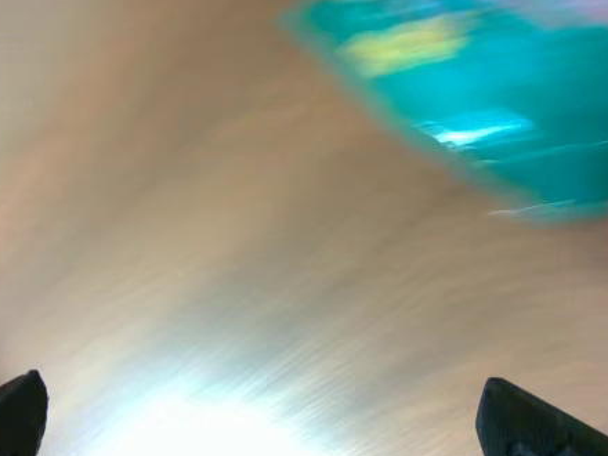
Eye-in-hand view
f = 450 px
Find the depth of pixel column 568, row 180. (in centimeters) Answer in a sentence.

Pixel column 568, row 180 has a depth from the camera of 16.7 centimeters.

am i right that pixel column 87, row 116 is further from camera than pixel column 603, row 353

yes

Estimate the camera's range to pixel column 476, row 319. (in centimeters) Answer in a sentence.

From the viewpoint of this photo, pixel column 476, row 319 is 17.8 centimeters away.

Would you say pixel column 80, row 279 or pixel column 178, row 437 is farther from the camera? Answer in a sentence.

Seen from the camera, of pixel column 80, row 279 and pixel column 178, row 437 the further one is pixel column 80, row 279.

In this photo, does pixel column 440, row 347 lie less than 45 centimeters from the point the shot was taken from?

yes

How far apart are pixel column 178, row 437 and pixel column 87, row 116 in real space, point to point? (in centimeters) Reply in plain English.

Straight-line distance, pixel column 178, row 437 to pixel column 87, row 116: 19.5 centimeters.

